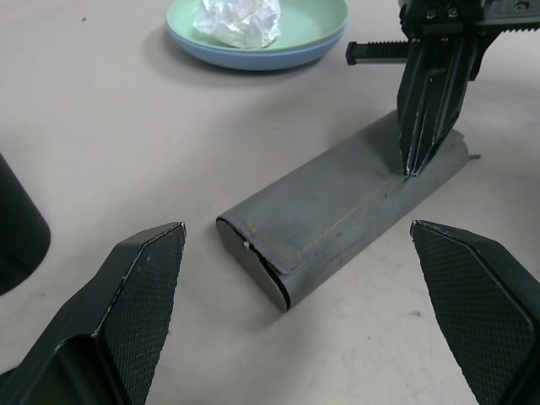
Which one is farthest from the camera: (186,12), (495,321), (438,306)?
(186,12)

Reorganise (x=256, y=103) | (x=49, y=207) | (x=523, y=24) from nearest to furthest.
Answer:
(x=523, y=24)
(x=49, y=207)
(x=256, y=103)

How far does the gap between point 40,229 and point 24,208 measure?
1.7 cm

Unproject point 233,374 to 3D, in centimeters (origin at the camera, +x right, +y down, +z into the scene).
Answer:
(-1.6, 7.5, 14.7)

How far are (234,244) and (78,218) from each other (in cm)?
10.6

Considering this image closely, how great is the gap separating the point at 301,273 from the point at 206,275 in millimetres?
54

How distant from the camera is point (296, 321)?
162 millimetres

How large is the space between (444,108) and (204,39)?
0.841ft

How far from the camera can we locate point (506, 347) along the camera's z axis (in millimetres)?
62

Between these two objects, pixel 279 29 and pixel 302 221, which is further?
pixel 279 29

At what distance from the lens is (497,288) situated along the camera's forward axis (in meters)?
0.065

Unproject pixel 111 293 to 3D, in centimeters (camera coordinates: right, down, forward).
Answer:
(-3.0, 1.7, 6.2)

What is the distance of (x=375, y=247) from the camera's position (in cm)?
18.9

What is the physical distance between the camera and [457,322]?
0.258 feet

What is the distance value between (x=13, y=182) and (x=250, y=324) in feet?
0.473

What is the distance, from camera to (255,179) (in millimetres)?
224

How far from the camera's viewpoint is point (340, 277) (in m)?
0.177

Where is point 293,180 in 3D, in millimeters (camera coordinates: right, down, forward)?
(13, -14, 189)

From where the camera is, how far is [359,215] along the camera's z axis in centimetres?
17.5

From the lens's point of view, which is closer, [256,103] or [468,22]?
[468,22]

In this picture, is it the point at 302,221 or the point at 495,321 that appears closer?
the point at 495,321

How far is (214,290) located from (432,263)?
0.113 metres

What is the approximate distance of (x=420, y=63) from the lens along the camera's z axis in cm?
18.1
